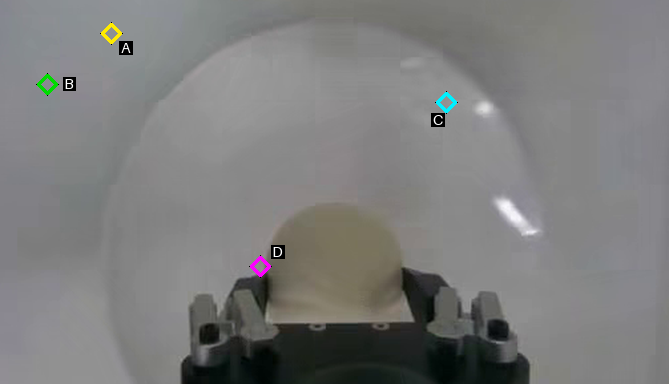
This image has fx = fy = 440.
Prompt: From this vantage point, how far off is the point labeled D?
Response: Depth: 0.299 meters.

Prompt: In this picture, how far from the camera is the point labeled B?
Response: 0.265 meters, roughly.

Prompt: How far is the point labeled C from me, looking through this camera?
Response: 0.315 meters or so.

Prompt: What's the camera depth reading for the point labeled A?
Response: It's about 0.273 meters away.

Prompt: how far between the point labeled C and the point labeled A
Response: Straight line: 0.231 meters.

